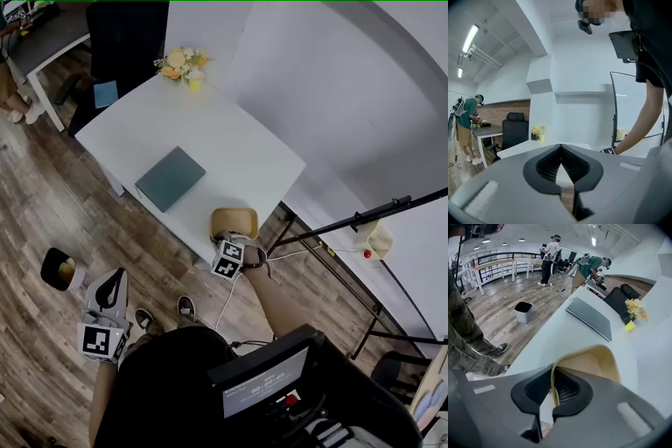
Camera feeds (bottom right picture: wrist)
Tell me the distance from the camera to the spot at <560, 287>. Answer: Roughly 2.22 metres.
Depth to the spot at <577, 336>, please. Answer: Estimated at 0.19 metres.
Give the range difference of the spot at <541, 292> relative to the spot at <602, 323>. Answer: It's 1.34 metres farther away.
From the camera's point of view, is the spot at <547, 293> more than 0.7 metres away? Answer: Yes
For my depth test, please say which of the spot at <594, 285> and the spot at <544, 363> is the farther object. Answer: My answer is the spot at <594, 285>.
